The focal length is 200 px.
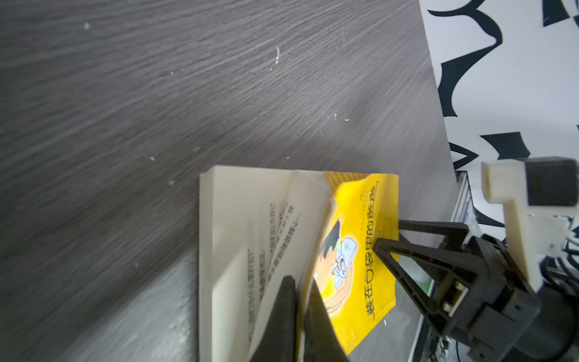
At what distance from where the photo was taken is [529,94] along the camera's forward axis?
35.6 centimetres

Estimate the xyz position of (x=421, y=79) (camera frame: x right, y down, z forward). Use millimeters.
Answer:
(204, -143, 332)

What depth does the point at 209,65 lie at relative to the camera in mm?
120

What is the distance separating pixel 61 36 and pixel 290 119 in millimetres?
120

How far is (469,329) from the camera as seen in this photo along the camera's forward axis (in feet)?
0.506

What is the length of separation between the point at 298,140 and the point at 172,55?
3.70 inches

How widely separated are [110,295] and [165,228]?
33 mm

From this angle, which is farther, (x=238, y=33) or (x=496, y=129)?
(x=496, y=129)

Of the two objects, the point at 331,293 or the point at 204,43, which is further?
the point at 331,293

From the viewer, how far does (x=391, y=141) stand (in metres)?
0.264

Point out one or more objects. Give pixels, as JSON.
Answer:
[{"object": "fanned white pages", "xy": [231, 238]}]

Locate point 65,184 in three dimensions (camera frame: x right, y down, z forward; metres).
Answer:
(-0.096, 0.004, 0.084)

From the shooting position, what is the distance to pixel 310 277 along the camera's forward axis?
80 mm

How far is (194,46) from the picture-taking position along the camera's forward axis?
4.53 inches

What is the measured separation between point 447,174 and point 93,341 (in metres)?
0.510

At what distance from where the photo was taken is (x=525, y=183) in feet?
0.488

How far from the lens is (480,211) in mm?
537
